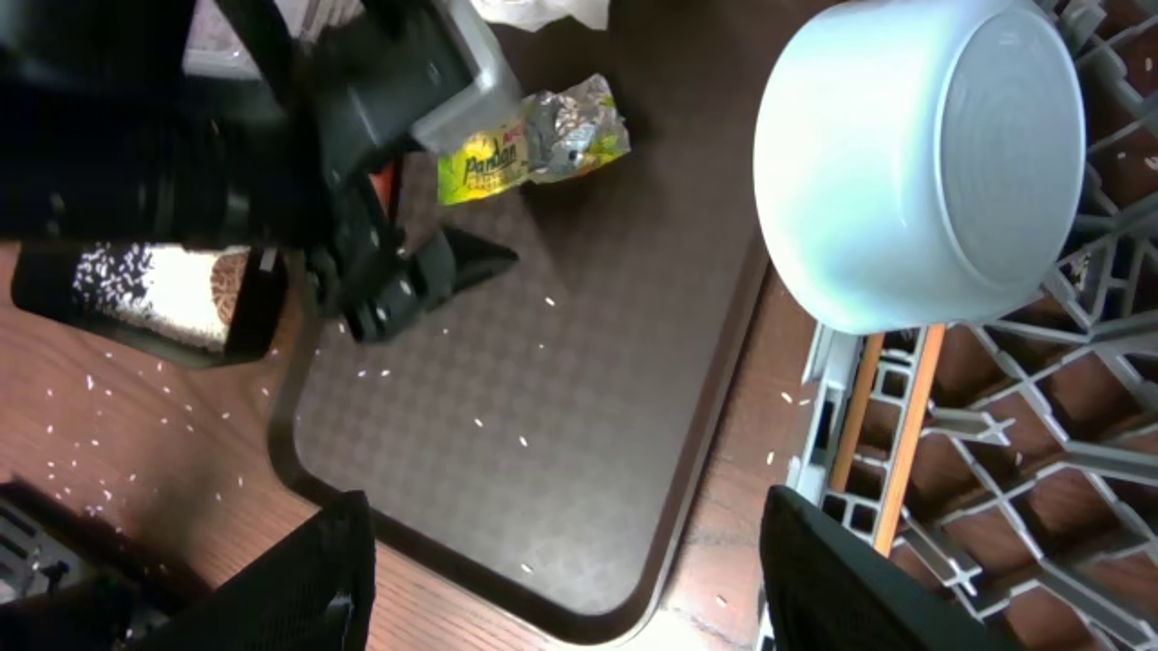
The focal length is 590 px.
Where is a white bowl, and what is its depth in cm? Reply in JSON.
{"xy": [918, 160], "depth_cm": 16.1}
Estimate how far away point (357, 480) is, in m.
0.400
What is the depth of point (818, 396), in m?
0.219
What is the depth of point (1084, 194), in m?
0.269
